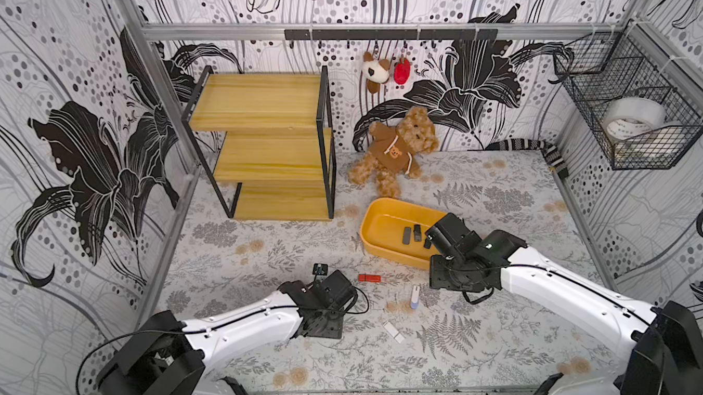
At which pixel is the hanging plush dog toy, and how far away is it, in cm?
(377, 72), 96.3 cm
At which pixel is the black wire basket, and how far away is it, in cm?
(643, 104), 72.6 cm
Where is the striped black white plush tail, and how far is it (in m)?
(548, 149), 1.234 m
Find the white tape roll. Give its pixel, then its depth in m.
(623, 118), 0.794 m
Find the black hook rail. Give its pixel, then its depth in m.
(289, 34), 0.921 m
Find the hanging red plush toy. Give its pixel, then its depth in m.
(402, 69), 0.959 m
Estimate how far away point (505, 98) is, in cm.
112.4
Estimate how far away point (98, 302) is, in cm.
82.7
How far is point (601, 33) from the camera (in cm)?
93.7
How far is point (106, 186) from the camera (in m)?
0.838
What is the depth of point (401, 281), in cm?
95.6
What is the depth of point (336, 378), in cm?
81.1
